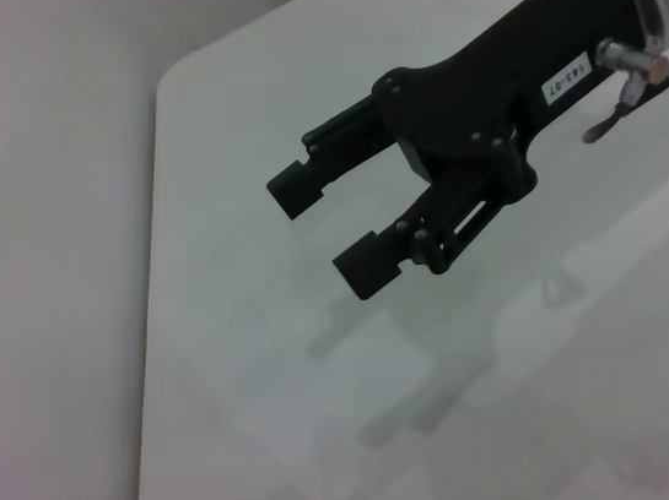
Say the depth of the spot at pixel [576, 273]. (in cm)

35.8

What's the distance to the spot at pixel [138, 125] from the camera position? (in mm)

610

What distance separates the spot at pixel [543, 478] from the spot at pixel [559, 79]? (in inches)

6.5

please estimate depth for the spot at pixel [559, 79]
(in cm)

27.1

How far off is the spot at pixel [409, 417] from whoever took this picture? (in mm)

364

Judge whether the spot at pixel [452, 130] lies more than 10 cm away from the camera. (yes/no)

Yes.

